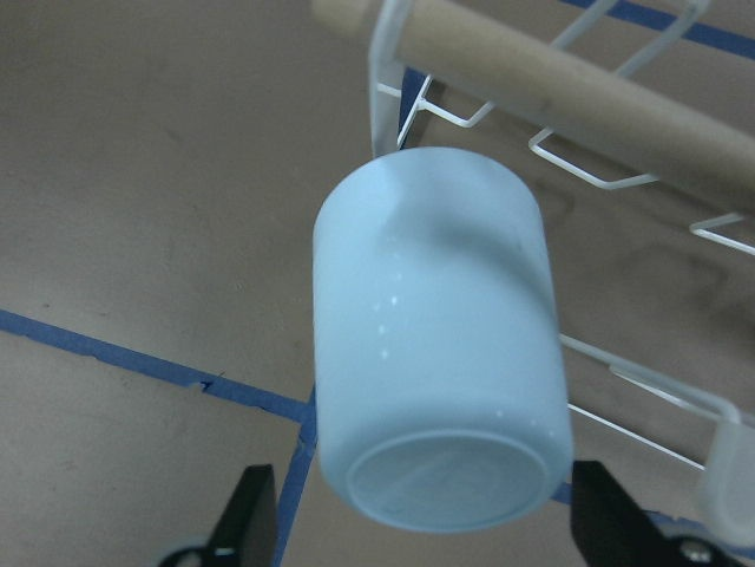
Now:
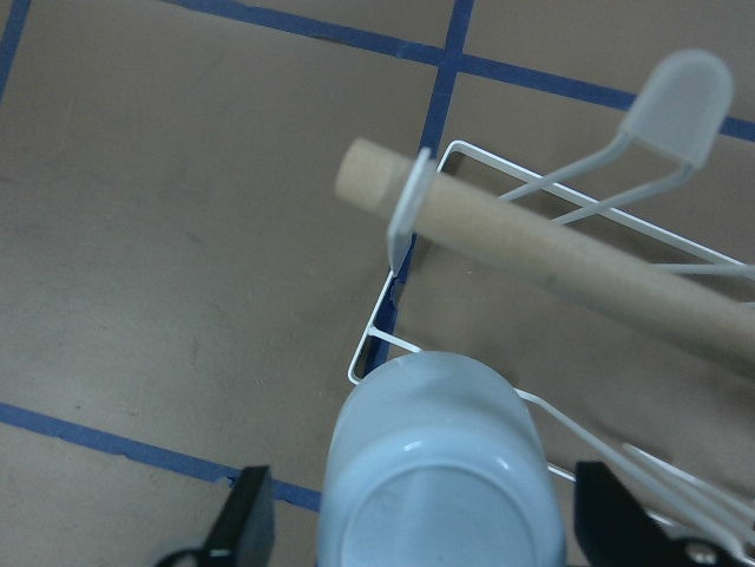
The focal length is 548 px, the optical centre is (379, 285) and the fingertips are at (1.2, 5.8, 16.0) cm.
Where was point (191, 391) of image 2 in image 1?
[165, 293]
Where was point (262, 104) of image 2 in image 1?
out of view
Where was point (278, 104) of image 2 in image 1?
out of view
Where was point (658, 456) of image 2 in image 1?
[645, 366]
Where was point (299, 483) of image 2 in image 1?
[274, 390]
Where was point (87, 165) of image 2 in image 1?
[62, 53]
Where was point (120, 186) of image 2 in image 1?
[96, 76]
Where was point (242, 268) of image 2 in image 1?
[222, 168]
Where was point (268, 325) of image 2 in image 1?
[248, 228]
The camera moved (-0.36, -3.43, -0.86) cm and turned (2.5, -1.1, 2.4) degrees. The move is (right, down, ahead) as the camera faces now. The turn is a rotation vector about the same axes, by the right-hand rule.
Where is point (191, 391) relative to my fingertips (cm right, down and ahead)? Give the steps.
In image 1: (165, 293)
Lens distortion: small
Corrected for the turn = (165, 293) rotated by (-2.5, 1.1, -2.4) degrees = (178, 325)
Disparity in y = 325 - 391 = -66 px
Pixels from centre = 325 - 285 = 40 px
Depth = (focal length * move down - pixels from centre * move ahead) / disparity = (548 * (-3.43) - 40 * (-0.86)) / (-66) = (-1879.64 - (-34.4)) / (-66) = -1845.24 / (-66) = 28.0 cm
Right of the camera = (x - centre x) * depth / focal length = (191 - 379) * 28.0 / 548 = -9.6 cm
Down from the camera = (y - centre y) * depth / focal length = (391 - 285) * 28.0 / 548 = 5.4 cm
From the fingertips = (right, down, depth) - fingertips = (-9.6, 5.4, 28.0) - (1.2, 5.8, 16.0) = (-10.8, -0.4, 12.0) cm
Between the fingers? no
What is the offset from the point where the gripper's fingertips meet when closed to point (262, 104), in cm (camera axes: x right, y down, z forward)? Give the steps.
In image 1: out of view, so can't triangulate
Depth by eye ~ 28.7 cm
Right of the camera = (x - centre x) * depth / focal length = (262 - 379) * 28.7 / 548 = -6.1 cm
Down from the camera = (y - centre y) * depth / focal length = (104 - 285) * 28.7 / 548 = -9.5 cm
From the fingertips = (right, down, depth) - fingertips = (-6.1, -9.5, 28.7) - (1.2, 5.8, 16.0) = (-7.3, -15.3, 12.7) cm
Between the fingers? no
